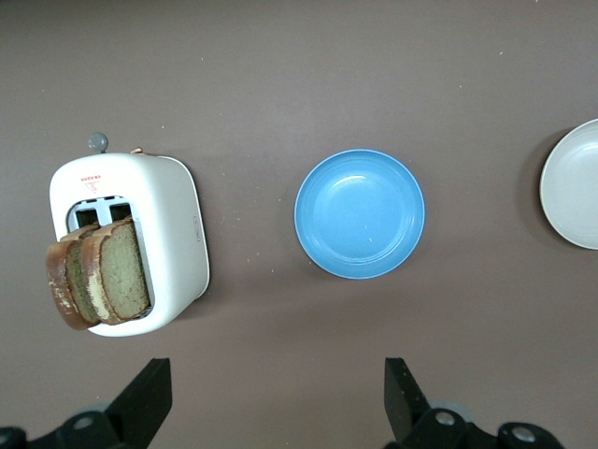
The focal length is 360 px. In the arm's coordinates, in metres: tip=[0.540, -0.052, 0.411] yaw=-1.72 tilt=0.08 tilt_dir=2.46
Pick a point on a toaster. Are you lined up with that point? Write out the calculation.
Toaster: pixel (159, 246)
Where the gripper would land: (305, 228)
Error right in the image ≈ -0.170 m
Error up in the image ≈ 0.003 m
Image right, in the arm's axes = (cos(yaw), sin(yaw)) = (cos(-1.72), sin(-1.72)) = (-0.149, -0.989)
Image up, in the arm's axes = (-sin(yaw), cos(yaw)) = (0.989, -0.149)
Move = error right * image right + error up * image up = -0.170 * (-0.149, -0.989) + 0.003 * (0.989, -0.149) = (0.028, 0.168) m
Goal = tip + move = (0.540, -0.052) + (0.028, 0.168) = (0.568, 0.116) m
Length of the move = sqrt(0.028^2 + 0.168^2) = 0.170 m
Lined up (within 0.02 m)? 0.170 >= 0.02, so no
